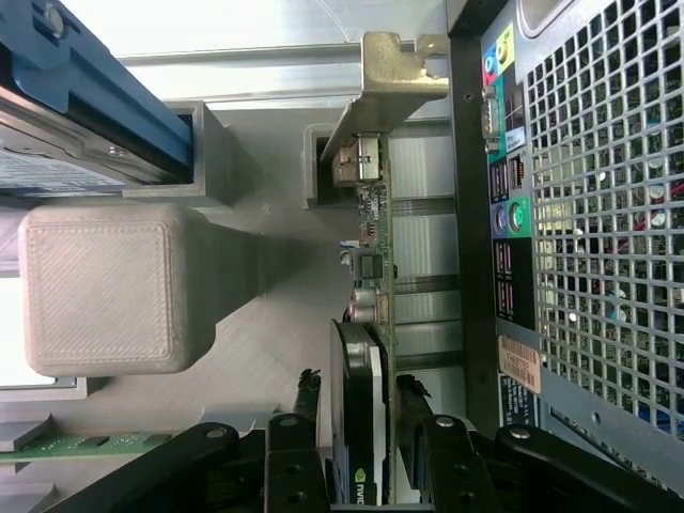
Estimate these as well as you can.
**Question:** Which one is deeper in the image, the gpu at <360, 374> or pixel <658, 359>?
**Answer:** the gpu at <360, 374>

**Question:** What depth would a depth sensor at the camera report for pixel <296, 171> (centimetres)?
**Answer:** about 20.8 centimeters

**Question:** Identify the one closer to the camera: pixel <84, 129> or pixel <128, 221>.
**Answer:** pixel <128, 221>

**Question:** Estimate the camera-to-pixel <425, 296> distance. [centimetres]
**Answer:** about 21.6 centimeters

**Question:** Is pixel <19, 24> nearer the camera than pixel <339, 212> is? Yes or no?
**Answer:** yes

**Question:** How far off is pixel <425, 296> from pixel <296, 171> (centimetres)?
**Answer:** about 9.1 centimeters

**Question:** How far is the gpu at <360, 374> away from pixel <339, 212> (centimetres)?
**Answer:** about 9.7 centimeters

